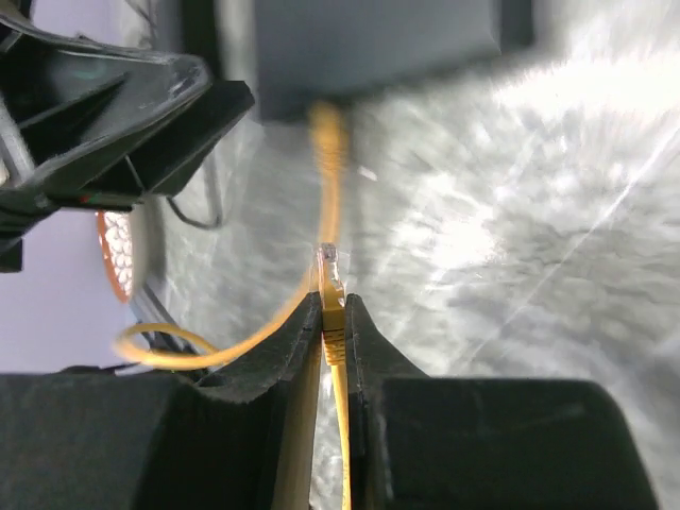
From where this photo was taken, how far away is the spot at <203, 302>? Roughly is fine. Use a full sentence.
In this image, the depth of the spot at <203, 302> is roughly 43 cm.
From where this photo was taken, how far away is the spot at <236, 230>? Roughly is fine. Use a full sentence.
In this image, the depth of the spot at <236, 230> is roughly 34 cm.
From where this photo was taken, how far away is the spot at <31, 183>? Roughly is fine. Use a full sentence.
In this image, the depth of the spot at <31, 183> is roughly 17 cm.
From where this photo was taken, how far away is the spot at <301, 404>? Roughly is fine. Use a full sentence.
In this image, the depth of the spot at <301, 404> is roughly 7 cm.
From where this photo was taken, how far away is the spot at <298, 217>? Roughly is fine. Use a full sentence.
In this image, the depth of the spot at <298, 217> is roughly 27 cm.
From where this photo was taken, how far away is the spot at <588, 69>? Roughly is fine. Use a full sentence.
In this image, the depth of the spot at <588, 69> is roughly 13 cm.
